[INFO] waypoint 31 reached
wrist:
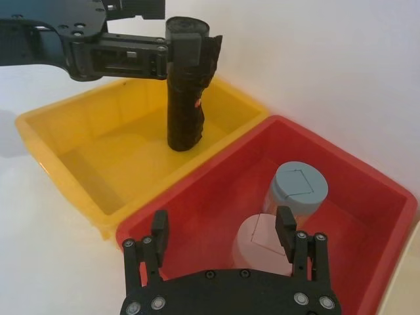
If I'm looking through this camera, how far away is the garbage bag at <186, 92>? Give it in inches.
11.1
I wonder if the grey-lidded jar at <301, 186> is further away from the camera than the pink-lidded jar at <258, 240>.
Yes.
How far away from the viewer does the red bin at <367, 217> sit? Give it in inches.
11.7
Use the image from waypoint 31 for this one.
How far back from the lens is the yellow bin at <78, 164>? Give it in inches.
12.8
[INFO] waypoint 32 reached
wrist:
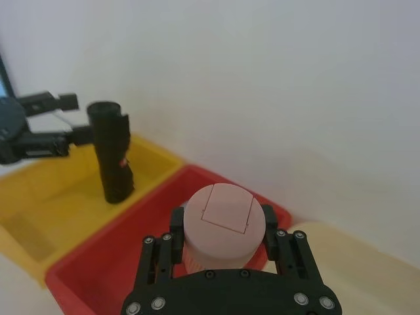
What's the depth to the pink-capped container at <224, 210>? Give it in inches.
6.1
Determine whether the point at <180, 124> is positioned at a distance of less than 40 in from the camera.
Yes.
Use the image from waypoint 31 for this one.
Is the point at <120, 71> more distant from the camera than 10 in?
No.
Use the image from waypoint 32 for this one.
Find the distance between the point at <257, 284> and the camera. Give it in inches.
4.2
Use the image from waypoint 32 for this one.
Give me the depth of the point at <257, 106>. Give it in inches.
13.0
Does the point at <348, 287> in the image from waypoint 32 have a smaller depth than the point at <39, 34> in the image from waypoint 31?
No.
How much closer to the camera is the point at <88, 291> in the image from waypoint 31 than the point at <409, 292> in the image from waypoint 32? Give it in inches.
2.5
